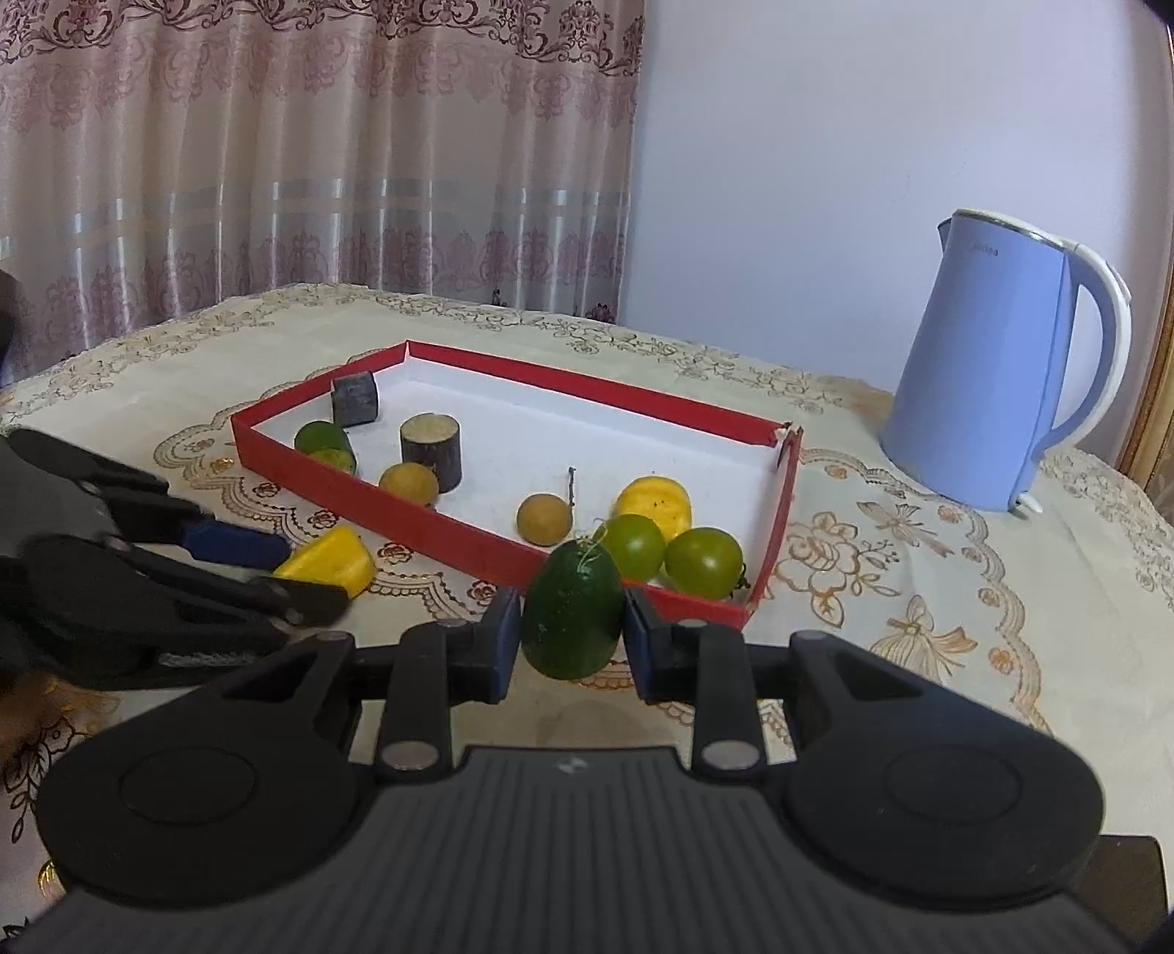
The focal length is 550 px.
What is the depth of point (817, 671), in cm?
7.3
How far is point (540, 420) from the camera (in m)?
0.400
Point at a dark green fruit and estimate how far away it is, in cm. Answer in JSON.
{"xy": [572, 614], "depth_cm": 12.8}
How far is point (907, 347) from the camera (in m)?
0.924
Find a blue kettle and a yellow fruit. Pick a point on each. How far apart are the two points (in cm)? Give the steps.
Blue kettle: at (968, 428), depth ≈ 34.7 cm
Yellow fruit: at (544, 514), depth ≈ 26.5 cm
Offset in the image plane ≈ 33.0 cm
Depth offset = 34.7 - 26.5 = 8.2 cm
Straight-line distance = √(offset in the image plane² + depth offset²) = √(33.0² + 8.2²) = 34.0 cm
